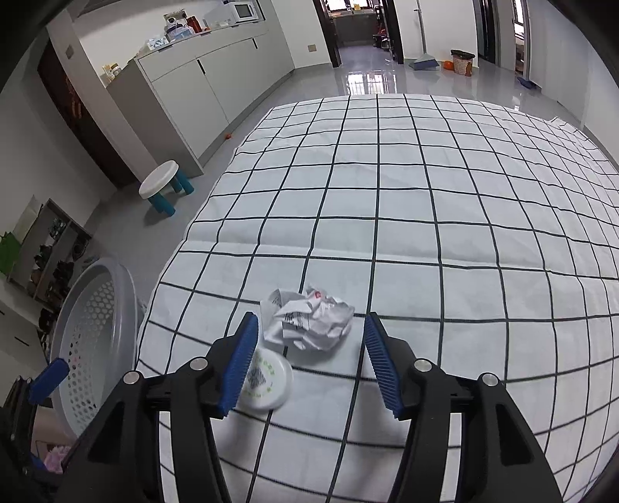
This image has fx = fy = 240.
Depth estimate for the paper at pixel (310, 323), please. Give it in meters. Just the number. 0.122
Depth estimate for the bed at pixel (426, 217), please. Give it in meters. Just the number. 0.167
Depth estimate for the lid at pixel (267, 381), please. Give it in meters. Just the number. 0.122
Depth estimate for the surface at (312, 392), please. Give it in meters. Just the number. 0.124
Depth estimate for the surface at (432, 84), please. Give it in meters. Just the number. 1.374
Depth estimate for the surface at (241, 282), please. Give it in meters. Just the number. 0.177
